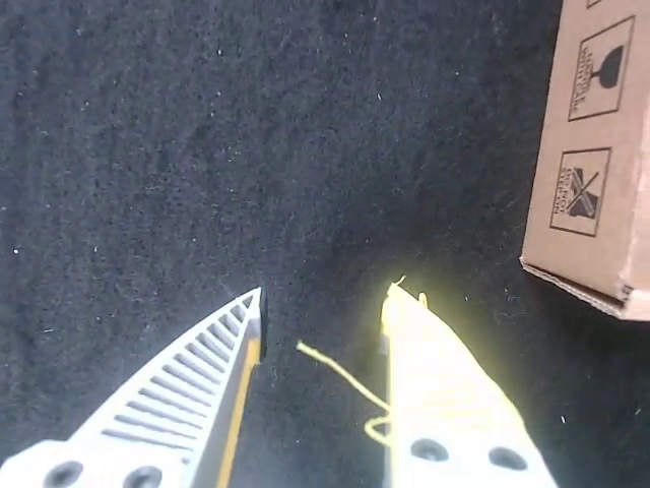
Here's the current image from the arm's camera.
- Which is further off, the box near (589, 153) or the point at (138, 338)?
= point at (138, 338)
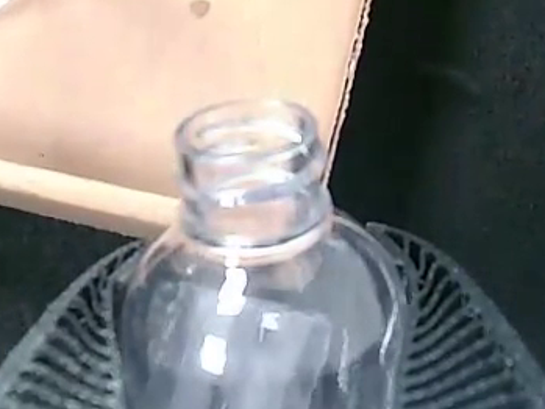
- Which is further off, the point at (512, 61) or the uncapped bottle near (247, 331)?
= point at (512, 61)
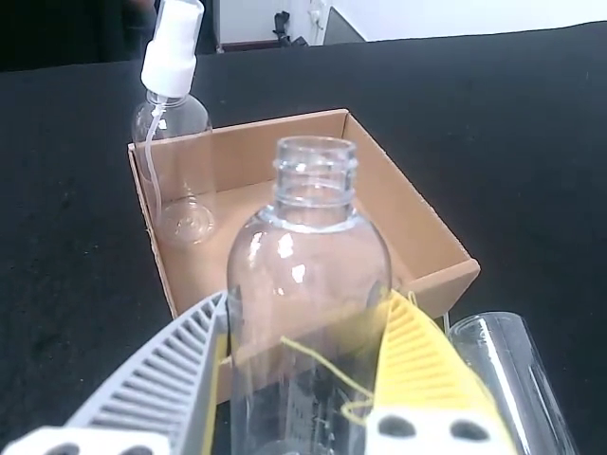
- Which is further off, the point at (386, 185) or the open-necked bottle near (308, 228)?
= point at (386, 185)
